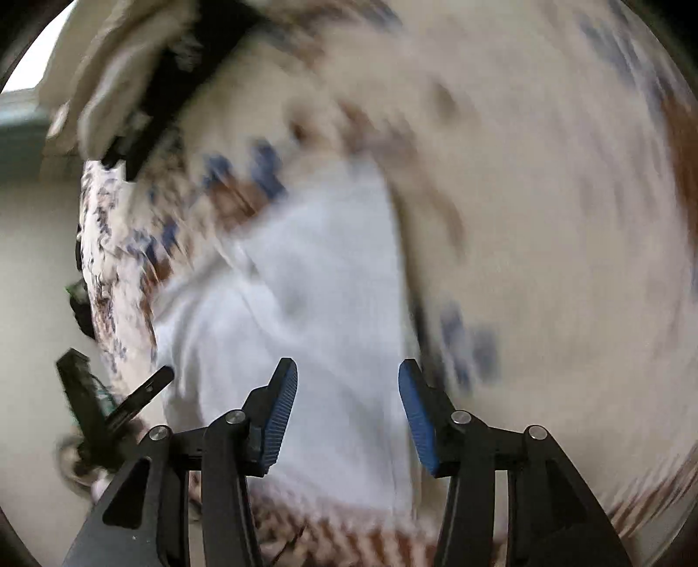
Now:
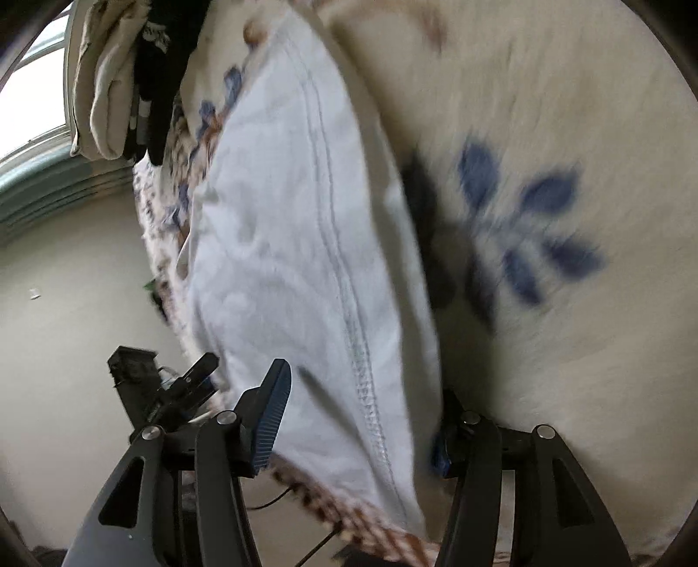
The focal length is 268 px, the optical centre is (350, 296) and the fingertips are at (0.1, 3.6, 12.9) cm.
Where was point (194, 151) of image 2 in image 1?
[194, 199]
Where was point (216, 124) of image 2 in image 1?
[232, 187]
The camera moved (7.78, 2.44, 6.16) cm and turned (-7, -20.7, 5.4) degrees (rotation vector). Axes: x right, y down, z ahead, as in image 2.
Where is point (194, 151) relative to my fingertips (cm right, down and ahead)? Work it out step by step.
In image 1: (194, 199)
Lens distortion: too large to triangulate
Depth by eye ~ 21.3 cm
Right of the camera ~ -16.3 cm
Down from the camera ~ -15.0 cm
From the fingertips = (right, down, depth) - fingertips = (-16.3, -15.0, 21.3) - (0.1, 3.6, 12.9) = (-16.4, -18.6, 8.4) cm
Between the fingers? no
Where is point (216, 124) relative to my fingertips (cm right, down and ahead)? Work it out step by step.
In image 1: (232, 187)
Lens distortion: too large to triangulate
Depth by eye ~ 16.3 cm
Right of the camera ~ -10.9 cm
Down from the camera ~ -14.0 cm
From the fingertips = (right, down, depth) - fingertips = (-10.9, -14.0, 16.3) - (0.1, 3.6, 12.9) = (-11.0, -17.6, 3.4) cm
Between the fingers? no
